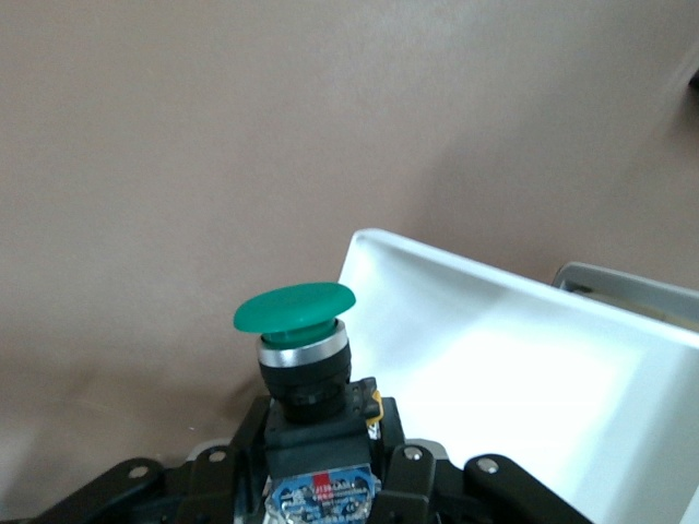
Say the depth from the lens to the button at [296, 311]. Relative to the camera, the button at [296, 311] sits at a depth of 0.134 metres.
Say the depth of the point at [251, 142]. Relative to the camera, the point at [251, 142] sits at a depth of 0.281 metres.
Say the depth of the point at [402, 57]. Relative to the camera, the point at [402, 57] sits at a depth of 0.272 metres.
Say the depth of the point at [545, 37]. Relative to the camera, the point at [545, 37] sits at a depth of 0.270 metres.
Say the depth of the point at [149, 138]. Relative to the camera, the point at [149, 138] sits at a depth of 0.280 metres.
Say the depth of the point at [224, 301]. Relative to the camera, the point at [224, 301] sits at a depth of 0.298 metres.
